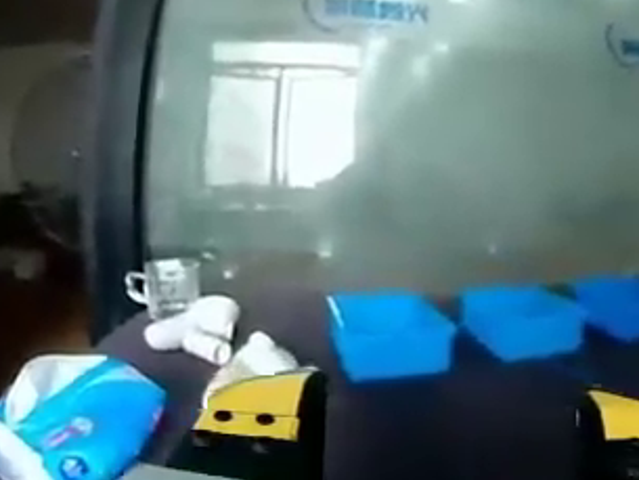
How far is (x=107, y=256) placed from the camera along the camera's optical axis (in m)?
0.750

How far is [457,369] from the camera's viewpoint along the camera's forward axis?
45.7 cm

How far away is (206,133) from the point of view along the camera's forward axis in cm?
77.2

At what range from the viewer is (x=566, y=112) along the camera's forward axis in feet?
2.480

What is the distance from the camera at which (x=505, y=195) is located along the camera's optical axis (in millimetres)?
781

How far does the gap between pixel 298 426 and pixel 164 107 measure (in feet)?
2.577

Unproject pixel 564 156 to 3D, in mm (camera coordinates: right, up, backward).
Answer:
(479, 163, -768)

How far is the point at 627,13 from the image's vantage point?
28.33 inches

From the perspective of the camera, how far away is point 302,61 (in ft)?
2.469

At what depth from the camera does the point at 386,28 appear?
0.741 m

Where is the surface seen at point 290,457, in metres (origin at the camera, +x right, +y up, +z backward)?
(-0.008, -0.041, -0.079)

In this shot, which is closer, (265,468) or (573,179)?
(265,468)

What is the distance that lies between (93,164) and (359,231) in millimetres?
507

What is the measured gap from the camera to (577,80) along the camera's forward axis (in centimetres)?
74.7

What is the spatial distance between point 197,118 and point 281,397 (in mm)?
746

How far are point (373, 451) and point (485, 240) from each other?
57.6 cm

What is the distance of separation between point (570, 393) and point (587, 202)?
1.868 feet

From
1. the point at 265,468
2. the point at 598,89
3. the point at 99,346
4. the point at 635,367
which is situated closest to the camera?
the point at 265,468

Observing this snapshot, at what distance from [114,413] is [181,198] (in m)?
0.558

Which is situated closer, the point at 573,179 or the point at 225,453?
the point at 225,453

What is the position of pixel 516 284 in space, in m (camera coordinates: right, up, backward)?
(0.379, -0.092, -0.804)

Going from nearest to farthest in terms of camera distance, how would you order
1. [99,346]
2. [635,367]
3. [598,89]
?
1. [635,367]
2. [99,346]
3. [598,89]
